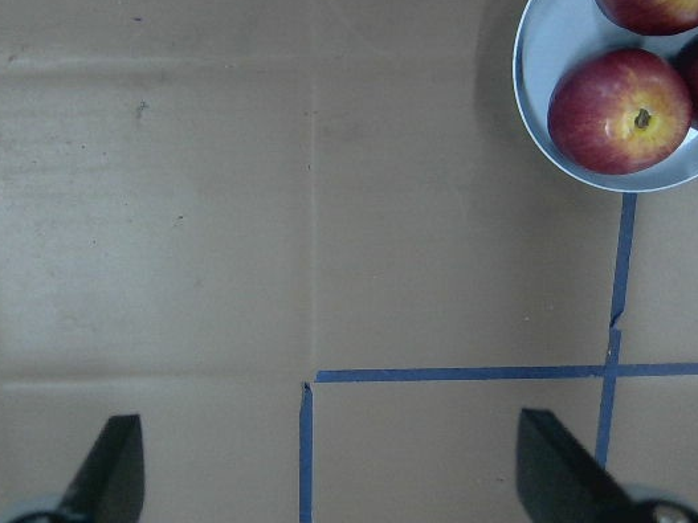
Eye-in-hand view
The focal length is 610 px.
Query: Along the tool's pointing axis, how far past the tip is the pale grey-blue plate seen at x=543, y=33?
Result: It's 27 cm.
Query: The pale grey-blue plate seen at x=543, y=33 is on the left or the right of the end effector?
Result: Right, that's it.
